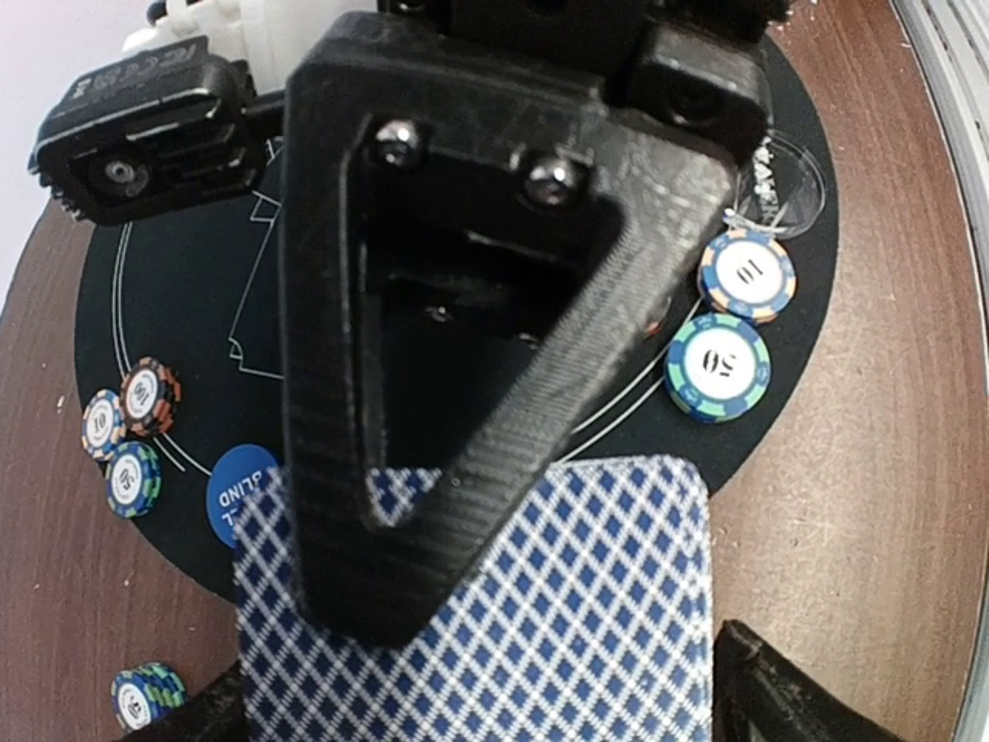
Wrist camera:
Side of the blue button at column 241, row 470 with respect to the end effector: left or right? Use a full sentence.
To reach the blue button at column 241, row 470, the hand has to go left.
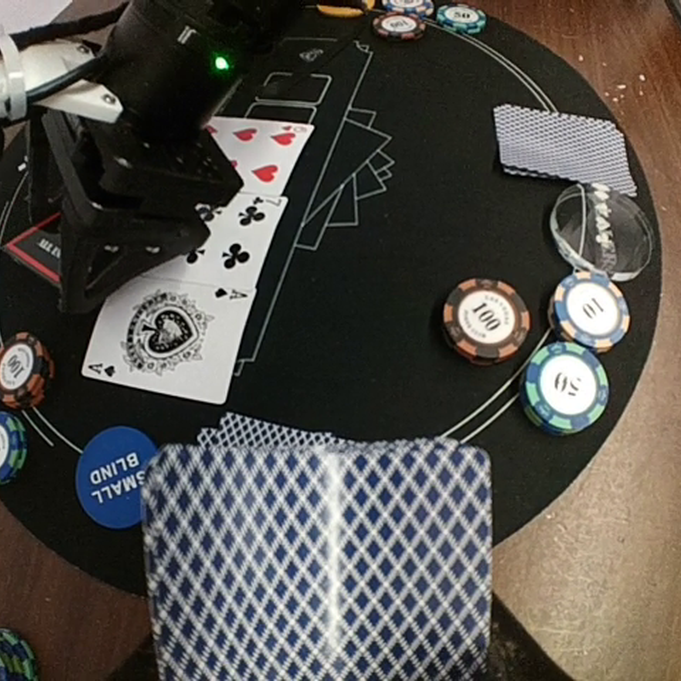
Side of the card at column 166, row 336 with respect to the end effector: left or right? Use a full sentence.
To reach the card at column 166, row 336, the hand has to go left.
